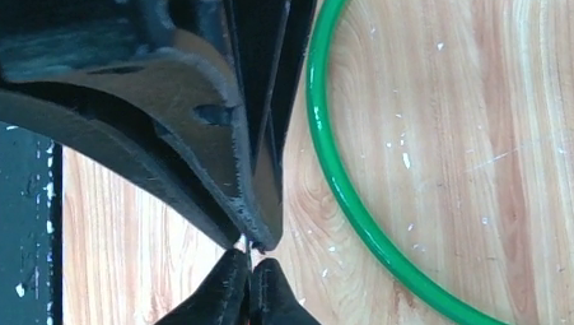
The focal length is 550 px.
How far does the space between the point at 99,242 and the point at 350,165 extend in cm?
15.9

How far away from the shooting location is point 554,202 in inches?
11.80

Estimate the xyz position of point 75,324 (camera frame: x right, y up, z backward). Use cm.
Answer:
(-12.8, -9.8, -32.0)

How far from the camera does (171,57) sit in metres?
0.069

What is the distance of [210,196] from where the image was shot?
14.8 cm

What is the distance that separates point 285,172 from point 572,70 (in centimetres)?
17.1

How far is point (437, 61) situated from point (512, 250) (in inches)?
4.53

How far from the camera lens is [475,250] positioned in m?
0.300

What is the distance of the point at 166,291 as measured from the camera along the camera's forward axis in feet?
1.040

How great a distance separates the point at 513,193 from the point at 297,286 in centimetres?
13.1

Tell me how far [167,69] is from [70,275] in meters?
0.286

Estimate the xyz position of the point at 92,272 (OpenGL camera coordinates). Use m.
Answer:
(-0.119, -0.067, -0.326)

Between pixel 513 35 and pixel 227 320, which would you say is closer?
pixel 227 320

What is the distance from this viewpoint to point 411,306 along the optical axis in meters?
0.298

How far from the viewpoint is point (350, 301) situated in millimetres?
303

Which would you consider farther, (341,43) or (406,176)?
(341,43)

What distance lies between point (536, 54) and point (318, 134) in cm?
13.2

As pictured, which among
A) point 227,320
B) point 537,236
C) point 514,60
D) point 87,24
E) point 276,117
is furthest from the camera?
point 514,60

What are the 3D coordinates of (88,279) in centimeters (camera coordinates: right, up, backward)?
(-12.1, -7.1, -32.5)

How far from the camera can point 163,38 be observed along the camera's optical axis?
0.208 ft

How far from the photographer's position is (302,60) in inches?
6.30

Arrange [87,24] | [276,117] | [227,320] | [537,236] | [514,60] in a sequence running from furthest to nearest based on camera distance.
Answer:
1. [514,60]
2. [537,236]
3. [276,117]
4. [227,320]
5. [87,24]

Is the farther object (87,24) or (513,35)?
(513,35)
